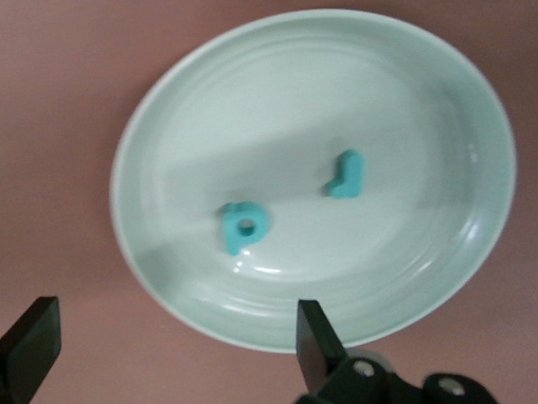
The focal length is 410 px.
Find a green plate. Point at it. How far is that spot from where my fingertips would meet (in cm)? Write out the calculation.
Where the fingertips would meet: at (182, 309), depth ≈ 16.4 cm
Green plate: at (291, 94), depth ≈ 20.4 cm
Ahead = object depth - fingertip depth = 20.4 - 16.4 = 4.0 cm
Right of the fingertips ≈ 5.2 cm
Down from the fingertips ≈ -9.2 cm
Total distance = sqrt(ahead^2 + right^2 + down^2) = sqrt(4.0^2 + 5.2^2 + (-9.2)^2) = 11.3 cm
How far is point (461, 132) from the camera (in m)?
0.20
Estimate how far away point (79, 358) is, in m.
0.30
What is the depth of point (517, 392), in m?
0.29
